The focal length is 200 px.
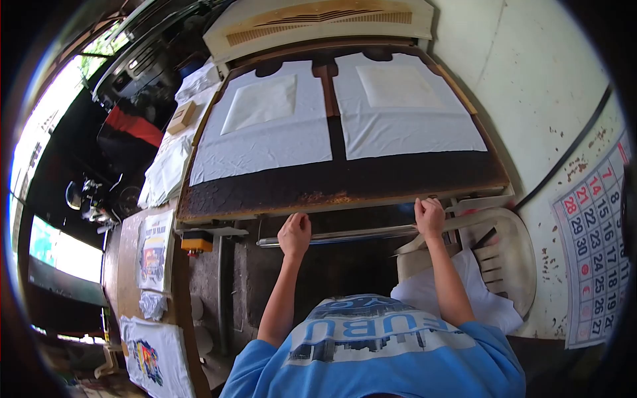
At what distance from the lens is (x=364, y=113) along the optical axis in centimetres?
67.2

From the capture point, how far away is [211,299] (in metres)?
1.416

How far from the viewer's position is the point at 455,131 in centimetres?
60.5

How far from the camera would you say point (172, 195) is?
0.877m

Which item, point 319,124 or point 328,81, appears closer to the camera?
point 319,124

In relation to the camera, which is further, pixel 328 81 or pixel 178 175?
pixel 178 175

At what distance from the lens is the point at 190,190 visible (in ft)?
2.149

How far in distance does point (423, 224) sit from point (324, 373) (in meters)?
0.420

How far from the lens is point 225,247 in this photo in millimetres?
1524

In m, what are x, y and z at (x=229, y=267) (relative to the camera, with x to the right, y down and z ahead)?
(-0.771, 0.465, 1.496)

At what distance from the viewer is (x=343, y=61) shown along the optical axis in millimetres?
840

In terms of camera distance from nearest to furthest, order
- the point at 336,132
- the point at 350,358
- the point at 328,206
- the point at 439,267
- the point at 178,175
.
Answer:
the point at 350,358 → the point at 439,267 → the point at 328,206 → the point at 336,132 → the point at 178,175

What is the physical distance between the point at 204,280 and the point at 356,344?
1725 millimetres

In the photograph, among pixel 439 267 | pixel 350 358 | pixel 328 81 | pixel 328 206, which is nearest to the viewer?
pixel 350 358

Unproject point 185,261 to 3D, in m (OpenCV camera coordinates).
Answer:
(-0.682, 0.254, 0.816)

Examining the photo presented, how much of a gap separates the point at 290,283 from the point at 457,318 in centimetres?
37.7

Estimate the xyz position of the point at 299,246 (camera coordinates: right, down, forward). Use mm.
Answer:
(-60, 89, 493)

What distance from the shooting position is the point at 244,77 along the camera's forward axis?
35.52 inches

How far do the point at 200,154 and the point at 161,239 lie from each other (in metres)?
0.510

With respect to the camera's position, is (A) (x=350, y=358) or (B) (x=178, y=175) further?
(B) (x=178, y=175)

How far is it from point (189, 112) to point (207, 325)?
1745 mm

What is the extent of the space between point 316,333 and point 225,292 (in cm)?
144.6

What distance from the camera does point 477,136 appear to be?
58.5 centimetres
